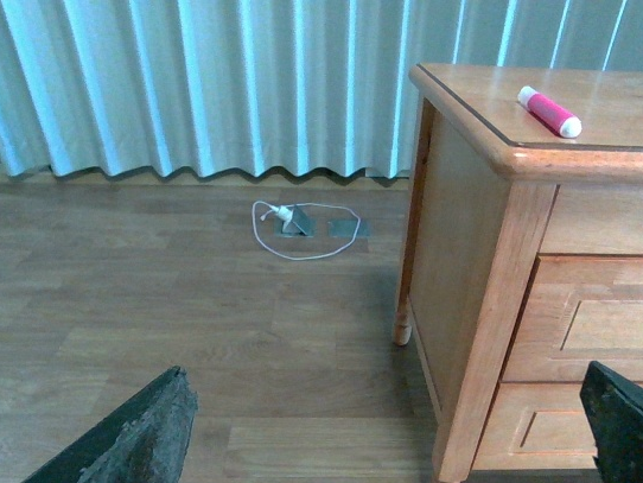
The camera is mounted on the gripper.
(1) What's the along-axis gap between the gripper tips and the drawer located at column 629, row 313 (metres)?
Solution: 0.288 metres
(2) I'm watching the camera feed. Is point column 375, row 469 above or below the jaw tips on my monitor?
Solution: Below
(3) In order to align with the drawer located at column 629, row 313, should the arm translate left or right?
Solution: Right
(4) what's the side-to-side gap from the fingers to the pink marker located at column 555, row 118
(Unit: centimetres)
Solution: Right by 16.5 centimetres
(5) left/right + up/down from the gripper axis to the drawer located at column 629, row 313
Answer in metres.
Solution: Right by 0.265 metres, then down by 0.166 metres
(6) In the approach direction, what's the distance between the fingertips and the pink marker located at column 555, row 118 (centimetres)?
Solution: 31.0 centimetres
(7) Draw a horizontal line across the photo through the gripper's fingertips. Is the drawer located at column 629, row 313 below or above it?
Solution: Above
